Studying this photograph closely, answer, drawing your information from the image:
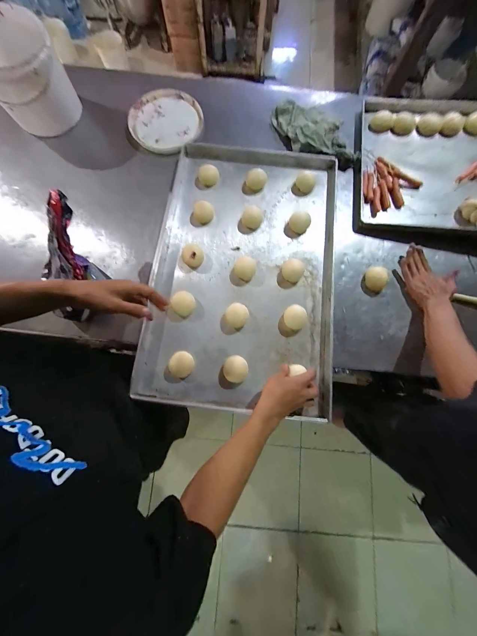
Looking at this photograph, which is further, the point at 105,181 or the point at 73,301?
the point at 105,181

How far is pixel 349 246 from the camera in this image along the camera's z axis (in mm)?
615

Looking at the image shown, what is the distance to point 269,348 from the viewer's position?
1.808ft

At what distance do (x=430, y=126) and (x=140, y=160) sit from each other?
89.1 cm

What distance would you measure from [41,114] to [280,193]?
0.708m

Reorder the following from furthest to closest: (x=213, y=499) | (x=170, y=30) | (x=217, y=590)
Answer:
1. (x=170, y=30)
2. (x=217, y=590)
3. (x=213, y=499)

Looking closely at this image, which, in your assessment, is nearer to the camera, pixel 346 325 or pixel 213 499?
pixel 213 499

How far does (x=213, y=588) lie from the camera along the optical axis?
1063 millimetres

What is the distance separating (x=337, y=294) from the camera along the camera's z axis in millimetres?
579

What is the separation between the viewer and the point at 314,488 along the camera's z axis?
4.476ft

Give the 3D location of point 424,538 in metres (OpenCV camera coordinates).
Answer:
(0.962, 1.141, 1.153)

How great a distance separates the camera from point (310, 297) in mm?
573

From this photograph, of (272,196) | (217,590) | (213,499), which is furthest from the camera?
(217,590)

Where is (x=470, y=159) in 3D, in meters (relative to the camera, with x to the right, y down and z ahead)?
(0.684, -0.466, 0.656)

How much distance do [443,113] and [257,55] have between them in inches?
75.04

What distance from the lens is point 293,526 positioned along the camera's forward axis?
3.818ft

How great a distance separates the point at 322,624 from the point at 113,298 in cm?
159.4

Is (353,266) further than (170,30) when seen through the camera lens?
No

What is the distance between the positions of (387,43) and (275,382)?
2.463 meters

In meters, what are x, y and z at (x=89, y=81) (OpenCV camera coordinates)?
(-0.443, -0.701, 0.662)

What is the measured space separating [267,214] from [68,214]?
47.4 centimetres

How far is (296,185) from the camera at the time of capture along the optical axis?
0.645 meters

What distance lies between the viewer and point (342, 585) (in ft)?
3.233
